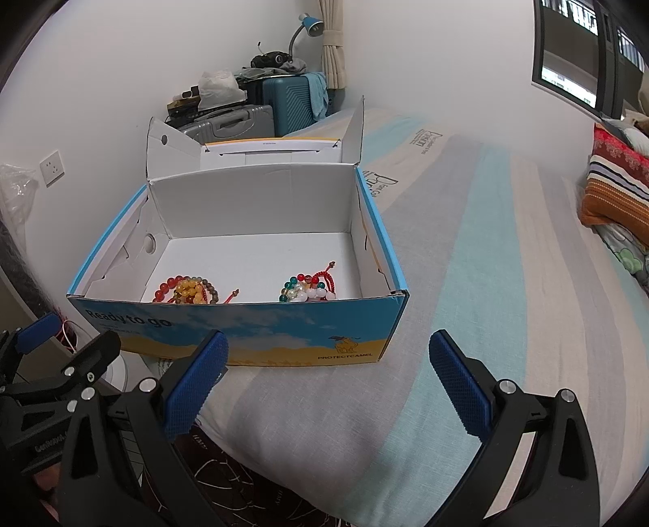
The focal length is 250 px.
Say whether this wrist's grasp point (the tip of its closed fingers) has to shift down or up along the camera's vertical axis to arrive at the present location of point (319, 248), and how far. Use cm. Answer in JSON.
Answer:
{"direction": "up", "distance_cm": 6.0}

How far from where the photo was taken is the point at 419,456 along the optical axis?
173 mm

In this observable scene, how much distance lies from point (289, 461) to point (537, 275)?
1.593 ft

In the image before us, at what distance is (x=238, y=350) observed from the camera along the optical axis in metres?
0.212

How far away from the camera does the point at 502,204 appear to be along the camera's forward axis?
55.4 centimetres

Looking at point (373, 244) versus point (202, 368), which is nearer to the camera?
point (202, 368)

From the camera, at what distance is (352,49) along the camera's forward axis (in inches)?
37.14

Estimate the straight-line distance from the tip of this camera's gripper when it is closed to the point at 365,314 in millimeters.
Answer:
58

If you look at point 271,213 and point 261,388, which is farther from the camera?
point 271,213

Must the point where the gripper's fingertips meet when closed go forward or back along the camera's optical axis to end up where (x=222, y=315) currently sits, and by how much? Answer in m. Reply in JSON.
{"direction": "forward", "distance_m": 0.040}

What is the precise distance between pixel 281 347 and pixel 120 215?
0.281m

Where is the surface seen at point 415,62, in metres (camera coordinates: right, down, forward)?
(0.407, -0.974, 0.863)

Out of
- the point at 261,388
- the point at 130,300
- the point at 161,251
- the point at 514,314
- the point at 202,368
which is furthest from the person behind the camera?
the point at 161,251

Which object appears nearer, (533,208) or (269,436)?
(269,436)

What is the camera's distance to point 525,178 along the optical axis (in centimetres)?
71.3

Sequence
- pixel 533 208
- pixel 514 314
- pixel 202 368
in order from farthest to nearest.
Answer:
1. pixel 533 208
2. pixel 514 314
3. pixel 202 368

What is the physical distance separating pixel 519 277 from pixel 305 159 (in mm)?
507

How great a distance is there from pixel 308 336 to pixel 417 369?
0.131 metres

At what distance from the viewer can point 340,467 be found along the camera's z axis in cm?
17.1

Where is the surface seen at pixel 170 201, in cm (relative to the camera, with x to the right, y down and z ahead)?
(-26.0, -10.1, 33.6)

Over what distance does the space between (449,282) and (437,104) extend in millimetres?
1067

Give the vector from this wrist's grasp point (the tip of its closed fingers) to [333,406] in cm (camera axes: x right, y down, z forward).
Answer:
(0.1, 10.2, 8.6)

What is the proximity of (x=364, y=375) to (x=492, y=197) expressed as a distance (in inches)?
24.29

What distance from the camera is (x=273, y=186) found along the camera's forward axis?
0.344 m

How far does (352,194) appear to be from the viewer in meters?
0.361

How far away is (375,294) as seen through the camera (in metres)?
0.246

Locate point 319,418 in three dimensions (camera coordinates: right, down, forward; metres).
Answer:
(-0.011, 0.148, 0.206)
